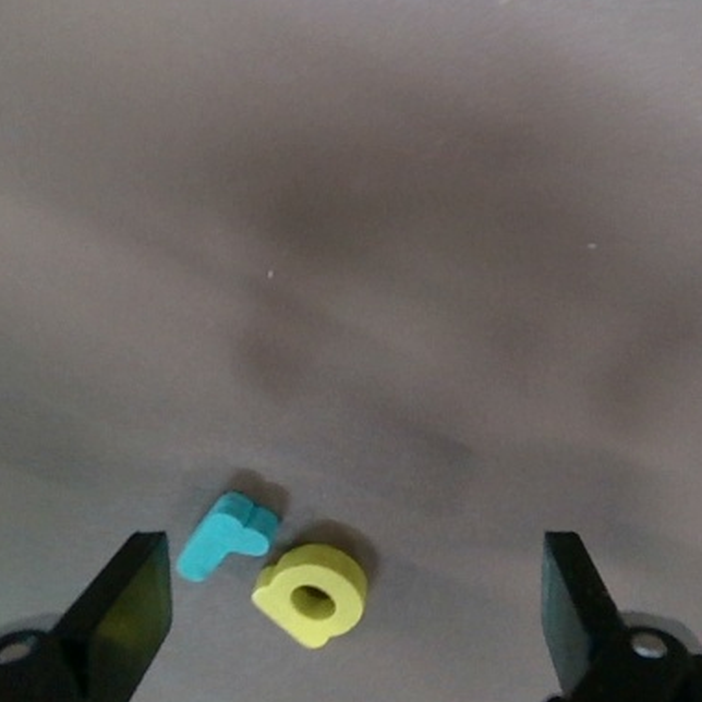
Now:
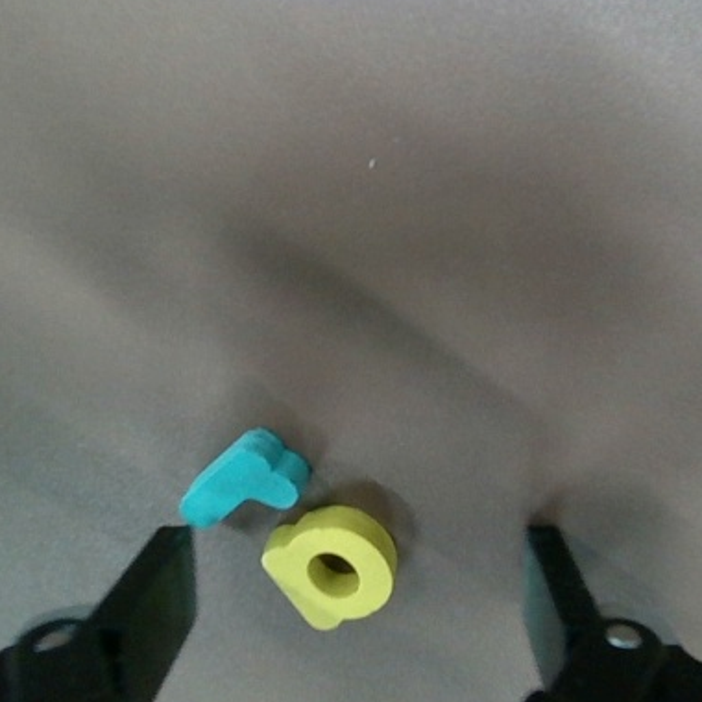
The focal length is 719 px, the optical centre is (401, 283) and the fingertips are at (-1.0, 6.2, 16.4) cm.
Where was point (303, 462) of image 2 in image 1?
[272, 514]
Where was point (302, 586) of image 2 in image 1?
[288, 614]
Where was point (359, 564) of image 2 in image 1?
[332, 590]
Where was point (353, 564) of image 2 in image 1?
[327, 591]
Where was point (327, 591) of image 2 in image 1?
[310, 616]
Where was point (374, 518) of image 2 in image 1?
[340, 550]
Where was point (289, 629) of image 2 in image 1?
[279, 652]
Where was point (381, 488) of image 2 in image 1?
[341, 525]
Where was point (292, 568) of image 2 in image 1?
[278, 600]
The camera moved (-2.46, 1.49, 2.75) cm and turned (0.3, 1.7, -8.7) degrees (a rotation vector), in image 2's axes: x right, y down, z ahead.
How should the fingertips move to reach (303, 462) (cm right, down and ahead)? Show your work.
Same point in image 1: (272, 514)
Lens distortion: small
With the camera's turn undone = (272, 514) rotated by (-0.3, -1.7, 8.7) degrees = (216, 496)
Shift in x = 216 - 303 = -87 px
Pixels from centre = 216 - 401 = -185 px
Depth = (focal length * move right - pixels from centre * move ahead) / shift = (719 * (-2.46) - (-185) * 2.75) / (-87) = (-1768.74 - (-508.75)) / (-87) = -1259.99 / (-87) = 14.5 cm
Right of the camera = (x - centre x) * depth / focal length = (303 - 401) * 14.5 / 719 = -2.0 cm
Down from the camera = (y - centre y) * depth / focal length = (462 - 283) * 14.5 / 719 = 3.6 cm
From the fingertips = (right, down, depth) - fingertips = (-2.0, 3.6, 14.5) - (-1.0, 6.2, 16.4) = (-1.0, -2.6, -1.9) cm
Between the fingers? no
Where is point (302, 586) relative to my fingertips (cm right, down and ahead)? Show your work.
Same point in image 1: (288, 614)
Lens distortion: small
With the camera's turn undone = (288, 614) rotated by (-0.3, -1.7, 8.7) degrees = (216, 598)
Shift in x = 216 - 302 = -86 px
Pixels from centre = 216 - 401 = -185 px
Depth = (focal length * move right - pixels from centre * move ahead) / shift = (719 * (-2.46) - (-185) * 2.75) / (-86) = (-1768.74 - (-508.75)) / (-86) = -1259.99 / (-86) = 14.7 cm
Right of the camera = (x - centre x) * depth / focal length = (302 - 401) * 14.7 / 719 = -2.0 cm
Down from the camera = (y - centre y) * depth / focal length = (586 - 283) * 14.7 / 719 = 6.2 cm
From the fingertips = (right, down, depth) - fingertips = (-2.0, 6.2, 14.7) - (-1.0, 6.2, 16.4) = (-1.0, 0.0, -1.7) cm
Between the fingers? yes
